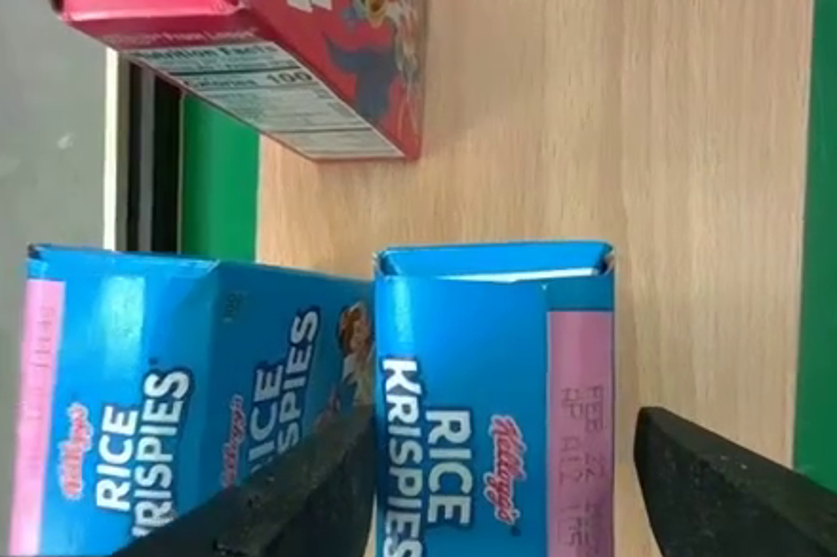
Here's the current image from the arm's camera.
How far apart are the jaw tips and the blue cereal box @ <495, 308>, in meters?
0.027 meters
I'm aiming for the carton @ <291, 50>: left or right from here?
left
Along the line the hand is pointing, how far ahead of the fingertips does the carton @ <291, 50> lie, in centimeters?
4.4 centimeters
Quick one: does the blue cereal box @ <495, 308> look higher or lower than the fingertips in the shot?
higher
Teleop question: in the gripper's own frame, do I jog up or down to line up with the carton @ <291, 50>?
up
